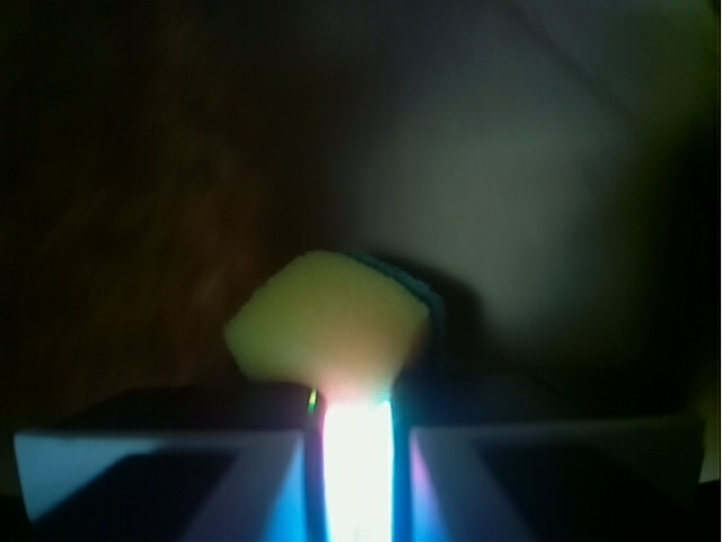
So how far away from us is pixel (466,272) in this picture? Reply in plain English. -> From the lens, pixel (466,272) is about 0.077 m away.
Checking: how far is pixel (555,352) from my camera right now? Reply in plain English. -> From the viewpoint of this photo, pixel (555,352) is 0.071 m away.
If I'm looking through this camera, how far away is pixel (310,173)? Reply in plain English. -> Pixel (310,173) appears at a camera distance of 0.090 m.
Depth estimate for pixel (565,348), please. Reply in plain English. -> Judging by eye, pixel (565,348) is 0.070 m from the camera.
How far would I have to move to get from pixel (310,173) to pixel (565,348) in a straight line? Reply in plain English. -> Between pixel (310,173) and pixel (565,348), the distance is 0.067 m.
How far off is pixel (531,288) from whoever took this picture? Reply in plain English. -> The distance between the lens and pixel (531,288) is 0.071 m.
I'd like the distance from the camera to pixel (718,353). Reply in plain English. -> From where the picture was taken, pixel (718,353) is about 0.055 m away.
What's the straight distance from pixel (718,353) over to pixel (466,272)? Reply in plain English. -> The direct distance between pixel (718,353) and pixel (466,272) works out to 0.045 m.
